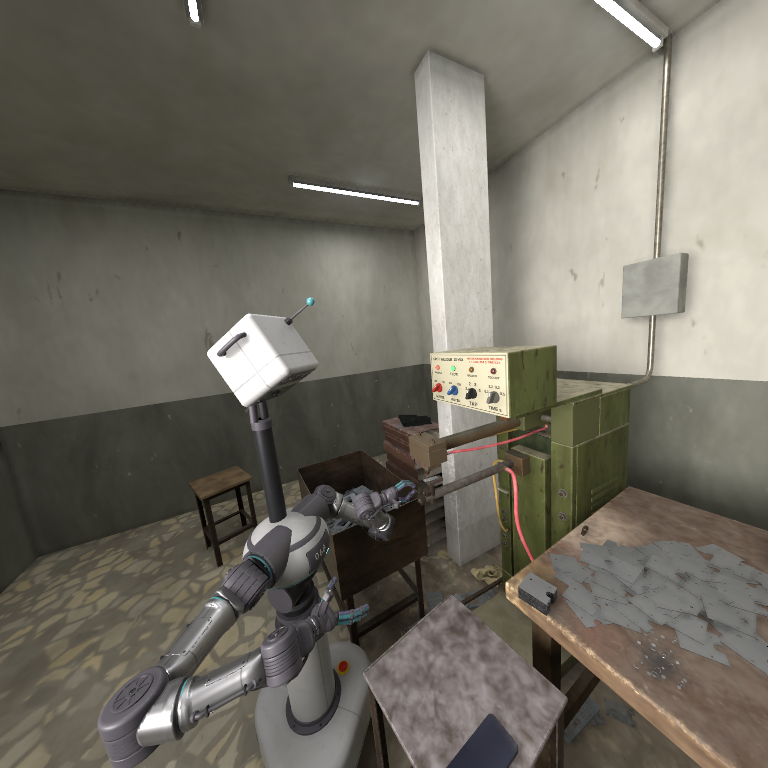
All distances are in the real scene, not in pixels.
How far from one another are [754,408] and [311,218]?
3512 millimetres

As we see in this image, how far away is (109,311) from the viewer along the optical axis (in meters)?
2.27

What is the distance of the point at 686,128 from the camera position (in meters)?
1.36

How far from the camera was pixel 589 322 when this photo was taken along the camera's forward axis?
1869mm

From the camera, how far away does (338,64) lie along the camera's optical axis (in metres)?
1.32

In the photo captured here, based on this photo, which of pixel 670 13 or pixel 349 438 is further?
pixel 349 438

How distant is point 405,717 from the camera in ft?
1.99

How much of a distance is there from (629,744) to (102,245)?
413.7 centimetres

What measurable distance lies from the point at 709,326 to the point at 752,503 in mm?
904

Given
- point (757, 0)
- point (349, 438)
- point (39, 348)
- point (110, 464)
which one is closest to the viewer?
point (757, 0)

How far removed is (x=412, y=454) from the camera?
97.7cm

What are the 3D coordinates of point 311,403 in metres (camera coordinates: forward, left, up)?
(3.091, 0.822, -0.221)

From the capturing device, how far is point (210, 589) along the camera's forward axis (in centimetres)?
174.8

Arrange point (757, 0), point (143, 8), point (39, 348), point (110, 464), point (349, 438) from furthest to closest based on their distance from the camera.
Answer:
point (349, 438) > point (110, 464) > point (39, 348) > point (757, 0) > point (143, 8)

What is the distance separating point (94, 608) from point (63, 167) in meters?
2.86

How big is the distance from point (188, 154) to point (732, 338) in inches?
130.02

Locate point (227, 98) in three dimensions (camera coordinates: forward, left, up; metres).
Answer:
(1.443, 0.828, 1.511)

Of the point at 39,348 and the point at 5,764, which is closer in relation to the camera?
the point at 5,764

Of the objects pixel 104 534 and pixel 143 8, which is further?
pixel 104 534

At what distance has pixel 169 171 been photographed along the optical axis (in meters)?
1.95

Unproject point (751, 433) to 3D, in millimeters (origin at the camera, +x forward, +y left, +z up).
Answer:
(1323, -1783, -240)

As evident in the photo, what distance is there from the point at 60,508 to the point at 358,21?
3.79m

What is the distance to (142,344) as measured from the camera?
238.8cm
